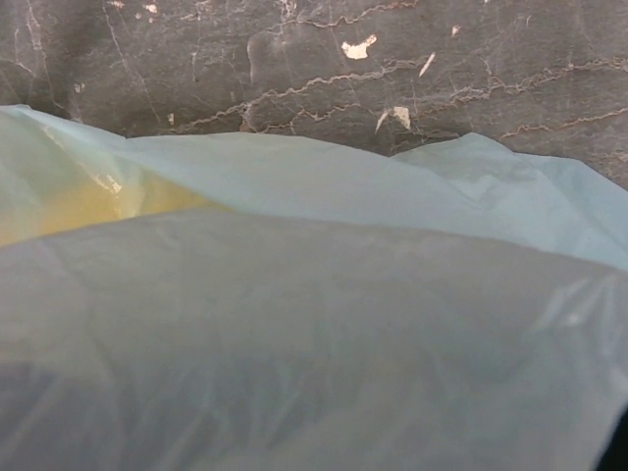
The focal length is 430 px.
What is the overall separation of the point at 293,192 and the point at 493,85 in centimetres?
7.3

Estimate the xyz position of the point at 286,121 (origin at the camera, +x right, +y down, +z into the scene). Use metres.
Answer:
(-0.009, -0.037, 0.140)

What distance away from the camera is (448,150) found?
0.137m

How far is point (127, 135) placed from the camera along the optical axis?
0.144m

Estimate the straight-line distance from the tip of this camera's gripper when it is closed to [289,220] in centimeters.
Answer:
4.2

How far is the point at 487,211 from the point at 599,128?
0.164 ft

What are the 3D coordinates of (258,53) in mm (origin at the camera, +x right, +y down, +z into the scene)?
(-17, -57, 136)

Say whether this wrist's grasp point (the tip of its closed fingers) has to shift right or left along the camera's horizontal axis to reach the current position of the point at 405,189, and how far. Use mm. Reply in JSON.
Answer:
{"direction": "right", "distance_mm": 19}

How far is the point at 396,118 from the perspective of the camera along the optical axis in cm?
13.7

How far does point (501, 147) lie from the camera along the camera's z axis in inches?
5.39

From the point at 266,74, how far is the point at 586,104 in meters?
0.104

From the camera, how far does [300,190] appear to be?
12.6 centimetres

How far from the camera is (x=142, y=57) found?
5.44 inches

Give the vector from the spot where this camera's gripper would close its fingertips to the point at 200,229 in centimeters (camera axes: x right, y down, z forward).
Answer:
(-3.9, -2.1, -3.2)

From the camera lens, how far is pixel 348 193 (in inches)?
4.93

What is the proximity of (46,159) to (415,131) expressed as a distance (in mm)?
112

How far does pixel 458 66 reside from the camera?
13.2cm

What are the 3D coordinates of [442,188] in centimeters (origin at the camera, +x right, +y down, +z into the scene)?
(3.9, -1.4, 12.8)

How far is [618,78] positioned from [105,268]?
0.163 m

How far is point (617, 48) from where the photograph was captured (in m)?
0.128
